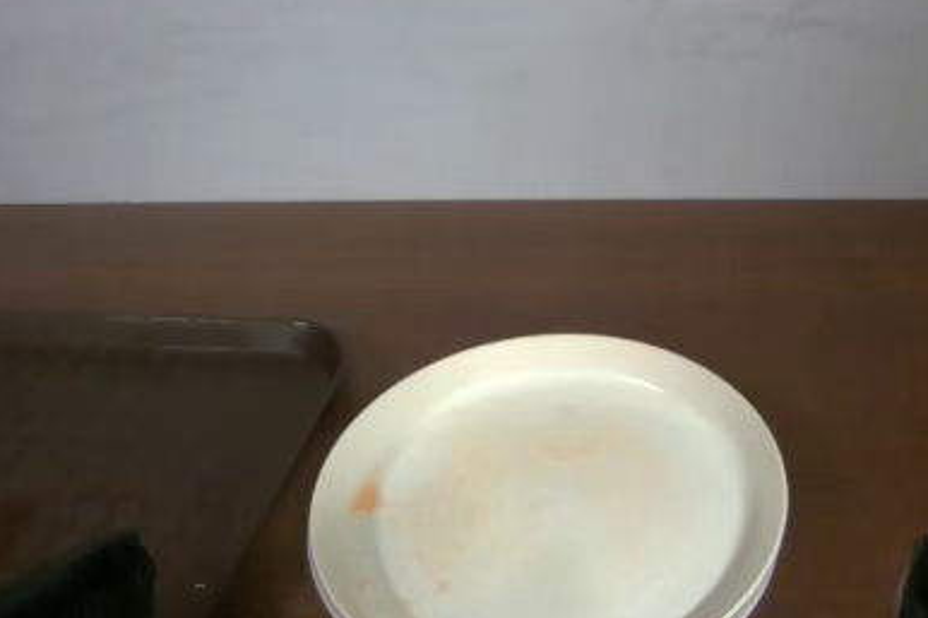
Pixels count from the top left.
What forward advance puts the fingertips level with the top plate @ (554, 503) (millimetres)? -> 188
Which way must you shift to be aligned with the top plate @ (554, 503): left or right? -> right
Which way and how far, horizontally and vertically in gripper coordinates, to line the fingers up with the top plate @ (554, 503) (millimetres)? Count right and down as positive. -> (12, 149)
